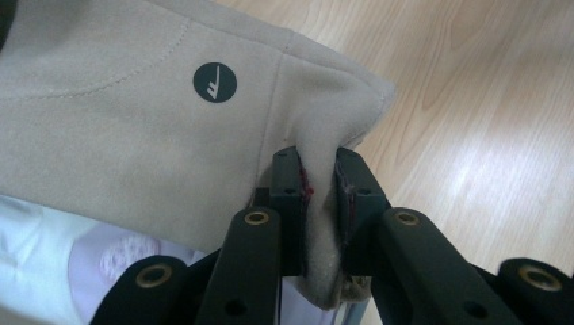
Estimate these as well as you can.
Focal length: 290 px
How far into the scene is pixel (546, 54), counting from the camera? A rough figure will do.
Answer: 22cm
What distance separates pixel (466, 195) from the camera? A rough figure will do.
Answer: 21cm
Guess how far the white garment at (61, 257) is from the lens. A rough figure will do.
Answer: 16cm
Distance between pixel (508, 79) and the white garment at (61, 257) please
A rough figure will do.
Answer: 32cm
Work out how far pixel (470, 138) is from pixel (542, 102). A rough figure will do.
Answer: 6cm
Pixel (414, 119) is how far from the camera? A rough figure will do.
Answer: 23cm
